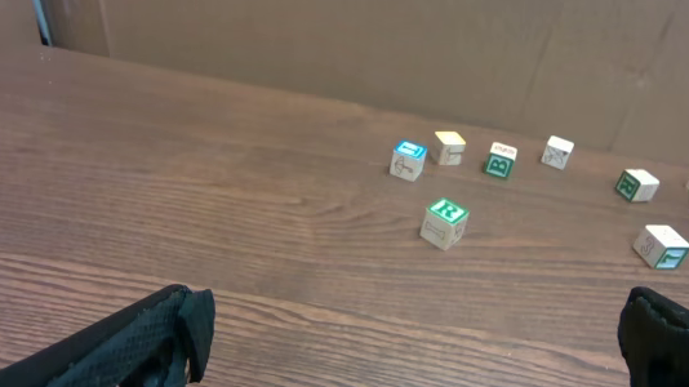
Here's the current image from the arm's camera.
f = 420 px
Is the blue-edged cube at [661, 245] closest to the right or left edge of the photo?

right

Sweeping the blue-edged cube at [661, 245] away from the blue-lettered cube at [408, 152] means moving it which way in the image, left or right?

right

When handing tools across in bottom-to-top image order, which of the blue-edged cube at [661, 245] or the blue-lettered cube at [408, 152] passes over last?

the blue-lettered cube

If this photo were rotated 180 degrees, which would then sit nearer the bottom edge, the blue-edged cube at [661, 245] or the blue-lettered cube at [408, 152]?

the blue-lettered cube

